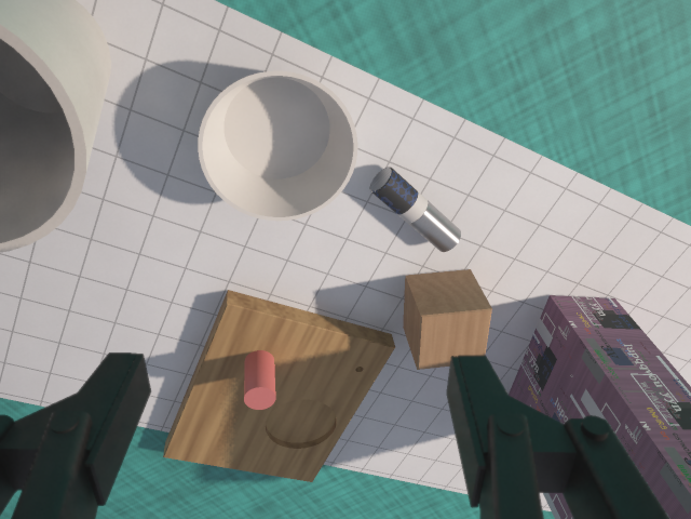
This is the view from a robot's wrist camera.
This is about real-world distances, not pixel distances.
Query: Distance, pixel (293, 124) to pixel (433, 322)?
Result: 11 centimetres
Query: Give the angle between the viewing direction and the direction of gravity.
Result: 34 deg
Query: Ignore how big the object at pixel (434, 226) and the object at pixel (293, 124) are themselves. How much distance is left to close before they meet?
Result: 2 centimetres
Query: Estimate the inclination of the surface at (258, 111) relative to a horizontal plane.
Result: 0 deg
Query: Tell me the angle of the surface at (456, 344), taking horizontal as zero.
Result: 0 deg
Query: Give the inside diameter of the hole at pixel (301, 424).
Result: 4 centimetres
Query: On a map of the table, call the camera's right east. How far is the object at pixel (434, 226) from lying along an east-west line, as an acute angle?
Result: 45 deg
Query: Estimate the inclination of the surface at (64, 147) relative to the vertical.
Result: 7 deg
